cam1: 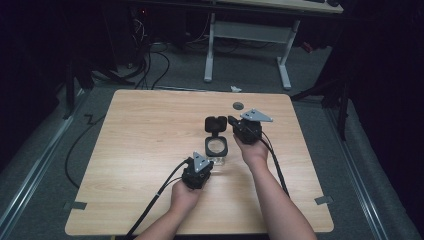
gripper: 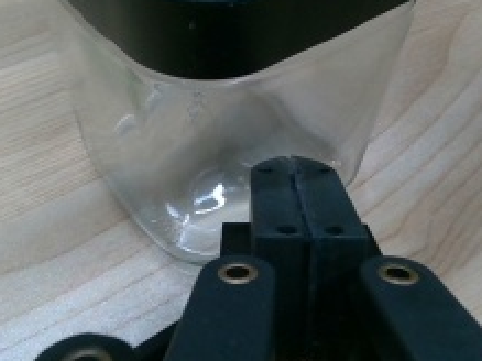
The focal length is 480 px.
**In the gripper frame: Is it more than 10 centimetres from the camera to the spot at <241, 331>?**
no

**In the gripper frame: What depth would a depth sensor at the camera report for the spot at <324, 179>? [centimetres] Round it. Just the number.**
12

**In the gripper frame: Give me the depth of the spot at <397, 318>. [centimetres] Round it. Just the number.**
6

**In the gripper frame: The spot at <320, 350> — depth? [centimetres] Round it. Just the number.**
9

